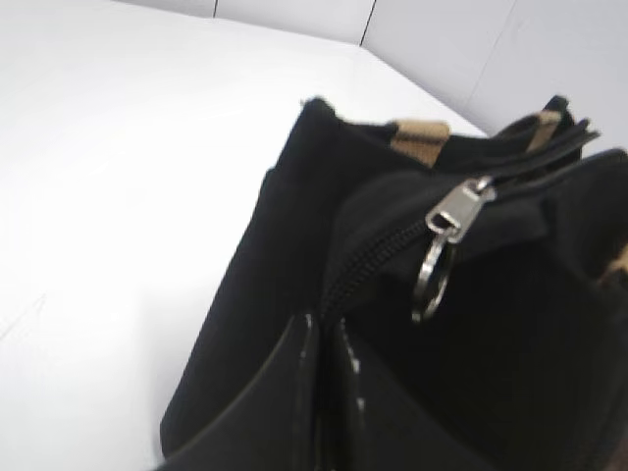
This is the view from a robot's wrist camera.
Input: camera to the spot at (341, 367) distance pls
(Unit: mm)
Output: Close to 91mm.
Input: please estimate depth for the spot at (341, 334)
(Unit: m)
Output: Roughly 0.10m.
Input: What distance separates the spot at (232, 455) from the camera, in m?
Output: 0.06m, roughly.
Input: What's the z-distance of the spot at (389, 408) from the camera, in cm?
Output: The camera is 8cm from the spot at (389, 408).
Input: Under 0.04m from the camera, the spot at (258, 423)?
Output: No
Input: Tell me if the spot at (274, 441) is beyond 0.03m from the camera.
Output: Yes
